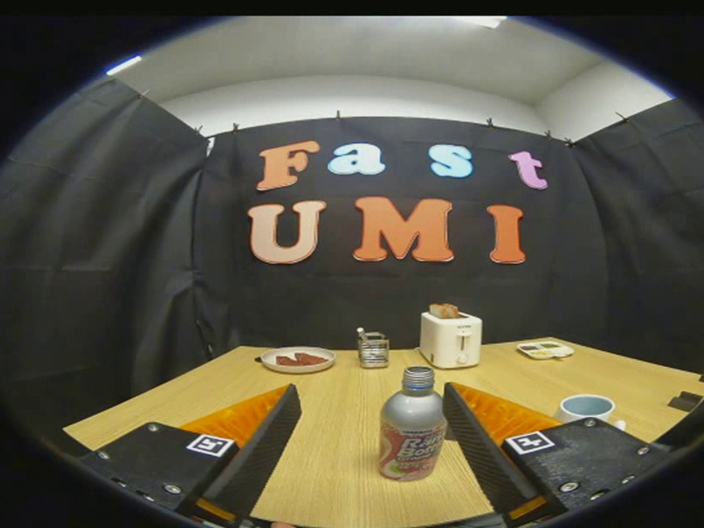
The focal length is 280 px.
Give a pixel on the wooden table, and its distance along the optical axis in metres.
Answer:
(339, 451), 0.278 metres

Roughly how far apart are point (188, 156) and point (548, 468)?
130.0 centimetres

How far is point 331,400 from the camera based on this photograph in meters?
0.459

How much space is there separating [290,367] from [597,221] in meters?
1.304

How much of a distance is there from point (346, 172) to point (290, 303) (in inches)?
21.52

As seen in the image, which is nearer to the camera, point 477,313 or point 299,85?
point 477,313

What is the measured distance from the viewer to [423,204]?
2.955 feet

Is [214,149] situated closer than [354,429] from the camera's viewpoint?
No

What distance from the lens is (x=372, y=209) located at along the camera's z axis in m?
0.913

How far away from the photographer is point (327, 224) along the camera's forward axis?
0.920 metres

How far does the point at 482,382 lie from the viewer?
0.484m

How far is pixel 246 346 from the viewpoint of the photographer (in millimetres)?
916

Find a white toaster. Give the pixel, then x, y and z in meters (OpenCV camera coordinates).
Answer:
(450, 338), at (0.226, 0.191, 0.593)

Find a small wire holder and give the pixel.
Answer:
(373, 350)

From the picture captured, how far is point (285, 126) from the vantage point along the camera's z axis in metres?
0.999

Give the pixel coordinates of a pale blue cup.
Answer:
[586, 407]

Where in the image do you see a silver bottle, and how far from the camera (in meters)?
(413, 426), 0.198 meters

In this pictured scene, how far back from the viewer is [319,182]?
3.100 feet

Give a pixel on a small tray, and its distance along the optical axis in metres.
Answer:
(544, 350), 0.614 metres

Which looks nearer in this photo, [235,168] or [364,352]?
[364,352]

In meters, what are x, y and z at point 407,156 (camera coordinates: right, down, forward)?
(0.194, -0.449, 0.931)

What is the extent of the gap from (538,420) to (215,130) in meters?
1.581

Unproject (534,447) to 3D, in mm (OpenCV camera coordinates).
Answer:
(57, 63, 55)
